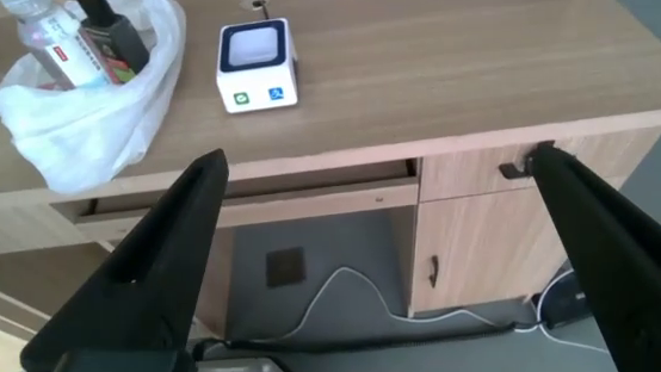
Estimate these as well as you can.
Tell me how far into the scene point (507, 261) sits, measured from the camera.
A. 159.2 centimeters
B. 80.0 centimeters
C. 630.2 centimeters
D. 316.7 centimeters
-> B
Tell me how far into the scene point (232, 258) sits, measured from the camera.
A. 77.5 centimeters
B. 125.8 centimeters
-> B
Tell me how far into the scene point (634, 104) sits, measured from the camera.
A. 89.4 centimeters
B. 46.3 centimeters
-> B
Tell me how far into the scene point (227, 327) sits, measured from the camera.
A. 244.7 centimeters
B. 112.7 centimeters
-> B
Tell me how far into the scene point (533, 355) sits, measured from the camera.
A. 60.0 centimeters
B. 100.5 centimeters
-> B
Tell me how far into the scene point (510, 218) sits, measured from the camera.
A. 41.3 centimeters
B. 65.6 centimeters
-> B
